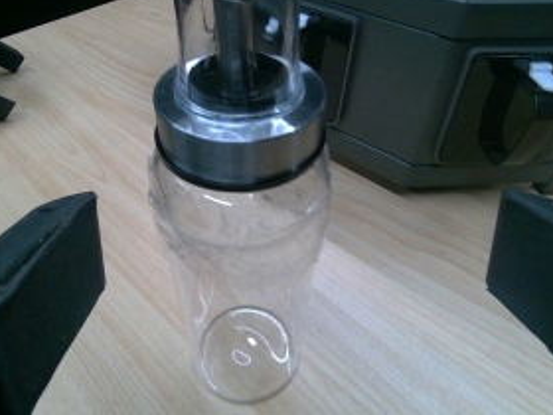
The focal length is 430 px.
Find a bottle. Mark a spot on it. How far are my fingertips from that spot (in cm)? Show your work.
Where the fingertips would meet: at (286, 202), depth ≈ 11.2 cm
Bottle: at (239, 192), depth ≈ 11.8 cm
Ahead = object depth − fingertip depth = 11.8 − 11.2 = 0.6 cm
Right of the fingertips ≈ -1.2 cm
Down from the fingertips ≈ -0.2 cm
Total distance = √(ahead² + right² + down²) = √(0.6² + (-1.2)² + (-0.2)²) = 1.4 cm
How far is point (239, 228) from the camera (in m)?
0.124
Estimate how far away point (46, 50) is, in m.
0.499
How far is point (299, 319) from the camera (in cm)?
18.0
